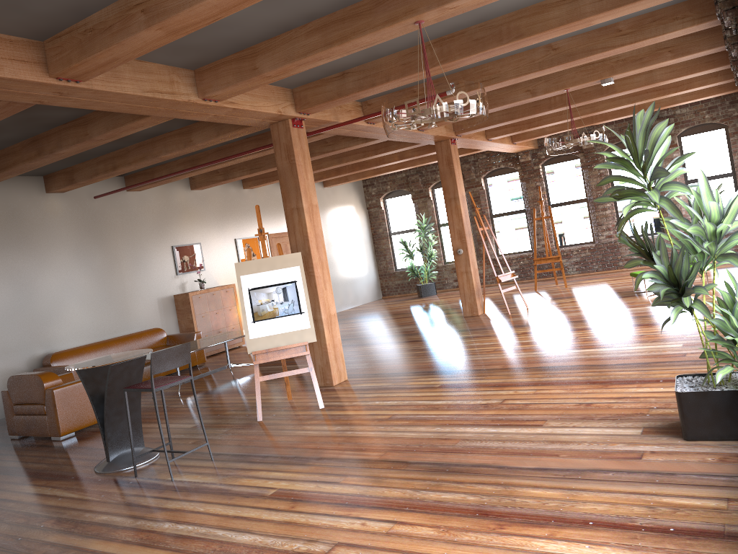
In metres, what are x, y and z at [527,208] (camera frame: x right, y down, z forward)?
(3.81, -0.93, 15.36)

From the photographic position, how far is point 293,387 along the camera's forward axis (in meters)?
7.61

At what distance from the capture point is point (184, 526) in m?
3.92

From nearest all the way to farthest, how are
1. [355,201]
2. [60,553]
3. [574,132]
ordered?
[60,553] → [574,132] → [355,201]

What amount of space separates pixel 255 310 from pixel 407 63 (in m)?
2.92

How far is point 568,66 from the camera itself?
7.17 meters

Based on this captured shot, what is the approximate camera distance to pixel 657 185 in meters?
3.97

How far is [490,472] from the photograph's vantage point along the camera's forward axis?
3.97 metres

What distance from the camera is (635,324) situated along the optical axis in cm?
791

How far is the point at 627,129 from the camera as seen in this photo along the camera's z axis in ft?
12.4

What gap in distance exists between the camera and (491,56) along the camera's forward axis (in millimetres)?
6203

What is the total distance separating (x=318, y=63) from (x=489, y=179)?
1099 centimetres

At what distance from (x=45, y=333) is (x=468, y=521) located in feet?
26.7

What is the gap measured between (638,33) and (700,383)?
4.02 m

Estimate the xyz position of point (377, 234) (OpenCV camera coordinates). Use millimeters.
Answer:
(228, -348, 17557)

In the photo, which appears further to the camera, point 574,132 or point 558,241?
point 558,241

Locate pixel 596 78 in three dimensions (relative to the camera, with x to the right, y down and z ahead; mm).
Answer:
(2941, -2177, 8257)

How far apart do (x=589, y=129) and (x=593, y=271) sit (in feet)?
23.6

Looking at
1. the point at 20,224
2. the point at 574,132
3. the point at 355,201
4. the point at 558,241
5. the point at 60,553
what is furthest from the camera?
the point at 355,201

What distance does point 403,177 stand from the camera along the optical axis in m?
16.9

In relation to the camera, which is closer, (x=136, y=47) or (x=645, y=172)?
(x=645, y=172)

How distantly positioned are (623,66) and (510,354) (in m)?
3.93

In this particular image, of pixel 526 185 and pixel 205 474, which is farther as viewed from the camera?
pixel 526 185
